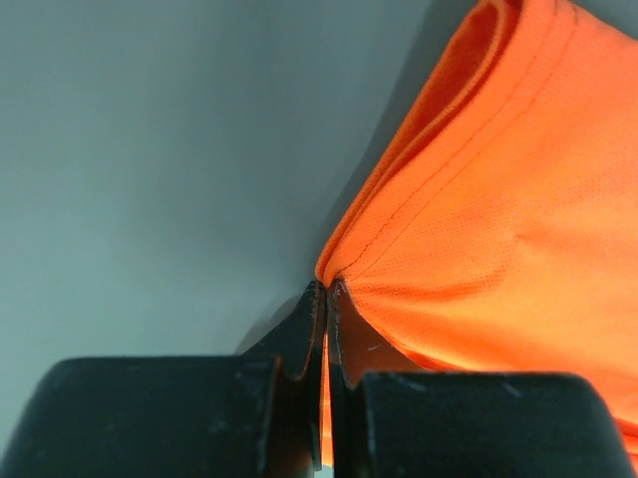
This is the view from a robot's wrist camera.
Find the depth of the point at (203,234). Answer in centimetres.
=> roughly 13.8 centimeters
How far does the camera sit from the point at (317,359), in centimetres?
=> roughly 7.9 centimeters
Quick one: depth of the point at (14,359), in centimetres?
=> roughly 17.5 centimeters
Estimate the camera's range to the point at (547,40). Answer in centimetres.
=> roughly 10.3 centimeters
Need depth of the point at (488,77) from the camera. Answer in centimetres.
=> roughly 10.9 centimeters
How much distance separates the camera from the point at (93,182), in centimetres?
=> roughly 12.6 centimeters
